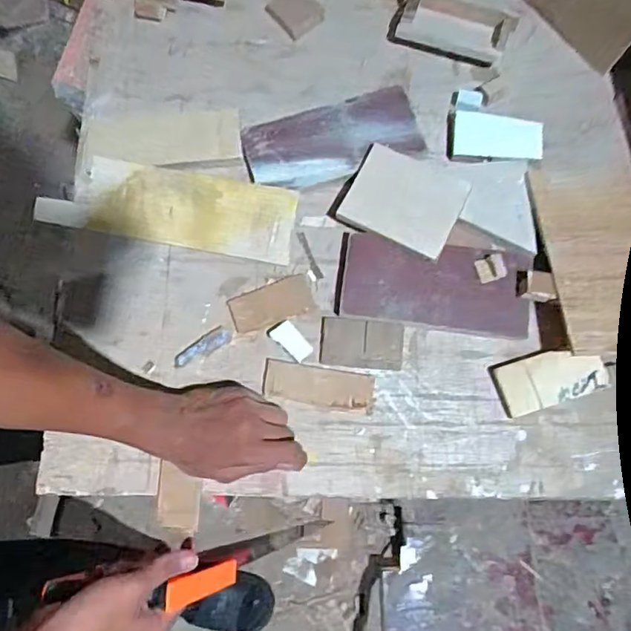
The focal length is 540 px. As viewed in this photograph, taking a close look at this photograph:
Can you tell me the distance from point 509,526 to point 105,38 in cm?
109.1

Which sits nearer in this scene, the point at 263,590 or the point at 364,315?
the point at 364,315

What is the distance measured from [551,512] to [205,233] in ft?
3.034

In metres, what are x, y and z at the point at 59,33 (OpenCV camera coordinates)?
(-0.749, -0.826, 1.568)

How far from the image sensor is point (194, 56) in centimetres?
66.3

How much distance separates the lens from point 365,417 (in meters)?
0.542

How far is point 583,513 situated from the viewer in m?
1.089

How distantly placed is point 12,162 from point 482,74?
147.0cm

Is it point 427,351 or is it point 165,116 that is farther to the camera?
point 165,116

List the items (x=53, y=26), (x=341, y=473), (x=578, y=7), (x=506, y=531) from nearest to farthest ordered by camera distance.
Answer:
1. (x=341, y=473)
2. (x=578, y=7)
3. (x=506, y=531)
4. (x=53, y=26)

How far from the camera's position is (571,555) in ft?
3.485

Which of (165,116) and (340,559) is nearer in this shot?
(165,116)

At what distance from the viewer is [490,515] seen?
42.36 inches

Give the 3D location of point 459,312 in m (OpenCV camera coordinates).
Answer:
(0.149, -0.003, 0.553)

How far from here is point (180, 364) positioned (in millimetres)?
549

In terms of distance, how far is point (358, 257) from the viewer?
56.3 centimetres

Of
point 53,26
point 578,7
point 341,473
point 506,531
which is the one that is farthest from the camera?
point 53,26

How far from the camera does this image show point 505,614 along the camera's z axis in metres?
1.023

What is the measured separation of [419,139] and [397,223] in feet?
0.355

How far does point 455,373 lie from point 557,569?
2.441 ft

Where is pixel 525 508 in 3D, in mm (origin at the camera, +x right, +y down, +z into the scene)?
(429, 394, 1091)

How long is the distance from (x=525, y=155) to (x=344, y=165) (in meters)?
0.201

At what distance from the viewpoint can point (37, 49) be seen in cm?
154.5
